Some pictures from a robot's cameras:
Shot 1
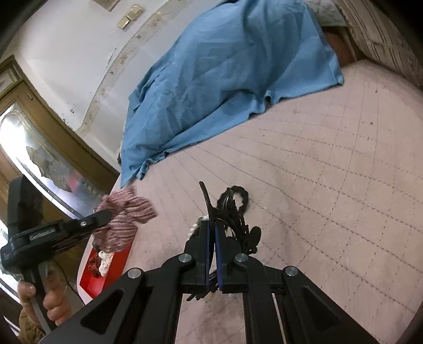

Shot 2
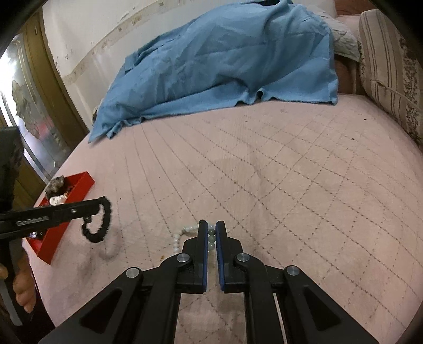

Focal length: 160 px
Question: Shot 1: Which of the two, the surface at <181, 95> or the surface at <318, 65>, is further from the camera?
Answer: The surface at <181, 95>

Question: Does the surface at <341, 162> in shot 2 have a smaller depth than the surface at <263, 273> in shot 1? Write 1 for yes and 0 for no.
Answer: 0

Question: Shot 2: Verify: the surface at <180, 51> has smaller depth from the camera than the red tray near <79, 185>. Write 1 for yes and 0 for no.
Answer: 0

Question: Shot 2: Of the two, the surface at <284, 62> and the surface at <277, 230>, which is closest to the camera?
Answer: The surface at <277, 230>

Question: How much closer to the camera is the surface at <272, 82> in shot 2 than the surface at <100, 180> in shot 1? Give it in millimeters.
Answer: 788 mm

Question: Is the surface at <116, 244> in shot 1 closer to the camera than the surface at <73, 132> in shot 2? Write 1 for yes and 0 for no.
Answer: 1

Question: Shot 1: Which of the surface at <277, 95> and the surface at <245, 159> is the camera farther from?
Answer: The surface at <277, 95>

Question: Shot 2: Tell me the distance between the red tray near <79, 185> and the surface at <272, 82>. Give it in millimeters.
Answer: 577 mm

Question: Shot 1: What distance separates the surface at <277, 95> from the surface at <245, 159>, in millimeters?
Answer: 217 mm

